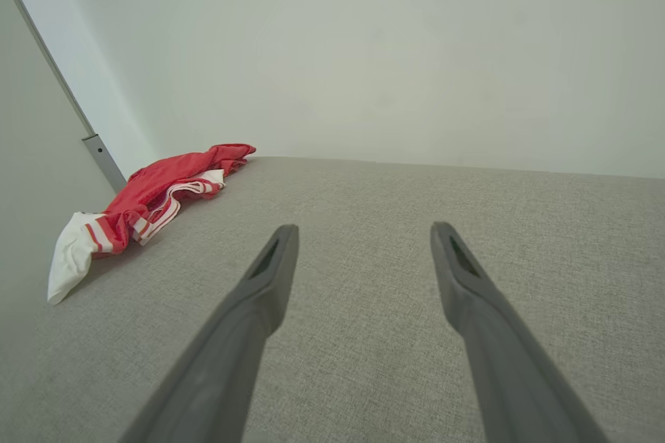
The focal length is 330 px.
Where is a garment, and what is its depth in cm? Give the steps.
Position in the image: (188, 174)
Endpoints: (50, 269), (234, 144)
Apparent size = sqrt((234 - 50)**2 + (269 - 144)**2) = 222 px
Real size ~ 30.1 cm
Distance from the camera = focal length * real size / apparent size = 330 * 30.1 / 222 = 44.7 cm
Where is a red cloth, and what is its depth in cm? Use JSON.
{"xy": [136, 200], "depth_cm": 42.1}
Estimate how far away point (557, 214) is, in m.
0.266
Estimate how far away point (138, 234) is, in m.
0.351
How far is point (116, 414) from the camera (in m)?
0.202
